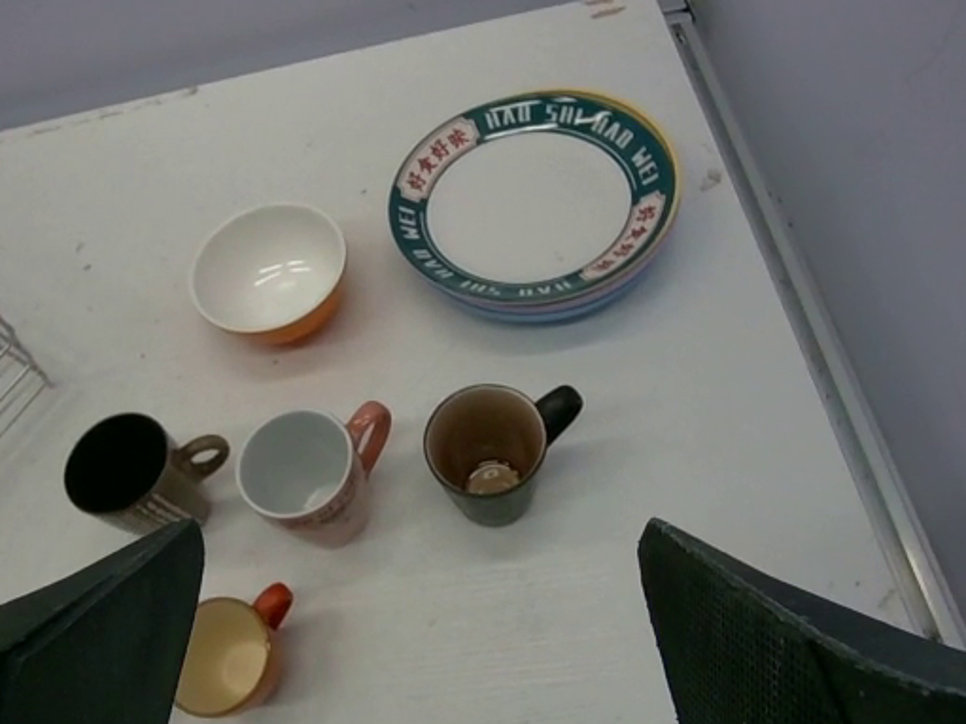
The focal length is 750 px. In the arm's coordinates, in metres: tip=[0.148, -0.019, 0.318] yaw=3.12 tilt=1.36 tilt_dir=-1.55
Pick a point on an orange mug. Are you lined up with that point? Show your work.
Orange mug: pixel (231, 660)
Spot straight below the gripper: (516, 706)
Offset right in the picture ≈ -0.164 m
Offset up in the picture ≈ 0.025 m
Picture right, in the arm's axes = (cos(yaw), sin(yaw)) = (cos(3.12), sin(3.12)) = (-1.000, 0.022)
Picture up, in the arm's axes = (-sin(yaw), cos(yaw)) = (-0.022, -1.000)
Move = offset right × picture right + offset up × picture up = -0.164 × (-1.000, 0.022) + 0.025 × (-0.022, -1.000) = (0.163, -0.029) m
Goal = tip + move = (0.148, -0.019) + (0.163, -0.029) = (0.311, -0.048) m
Distance to move = √(0.163² + (-0.029)²) = 0.166 m
Lined up (within 0.02 m)? 0.166 ≥ 0.02, so no
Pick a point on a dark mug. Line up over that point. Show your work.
Dark mug: pixel (488, 435)
Spot straight below the gripper: (516, 706)
Offset right in the picture ≈ -0.005 m
Offset up in the picture ≈ 0.152 m
Picture right, in the arm's axes = (cos(yaw), sin(yaw)) = (cos(3.12), sin(3.12)) = (-1.000, 0.022)
Picture up, in the arm's axes = (-sin(yaw), cos(yaw)) = (-0.022, -1.000)
Move = offset right × picture right + offset up × picture up = -0.005 × (-1.000, 0.022) + 0.152 × (-0.022, -1.000) = (0.002, -0.152) m
Goal = tip + move = (0.148, -0.019) + (0.002, -0.152) = (0.150, -0.171) m
Distance to move = √(0.002² + (-0.152)²) = 0.152 m
Lined up already (within 0.02 m)? 0.152 ≥ 0.02, so no
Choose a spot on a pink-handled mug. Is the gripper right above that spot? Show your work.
Pink-handled mug: pixel (307, 462)
Spot straight below the gripper: (516, 706)
Offset right in the picture ≈ -0.117 m
Offset up in the picture ≈ 0.140 m
Picture right, in the arm's axes = (cos(yaw), sin(yaw)) = (cos(3.12), sin(3.12)) = (-1.000, 0.022)
Picture up, in the arm's axes = (-sin(yaw), cos(yaw)) = (-0.022, -1.000)
Move = offset right × picture right + offset up × picture up = -0.117 × (-1.000, 0.022) + 0.140 × (-0.022, -1.000) = (0.114, -0.143) m
Goal = tip + move = (0.148, -0.019) + (0.114, -0.143) = (0.262, -0.162) m
Distance to move = √(0.114² + (-0.143)²) = 0.183 m
Lined up (within 0.02 m)? 0.183 ≥ 0.02, so no
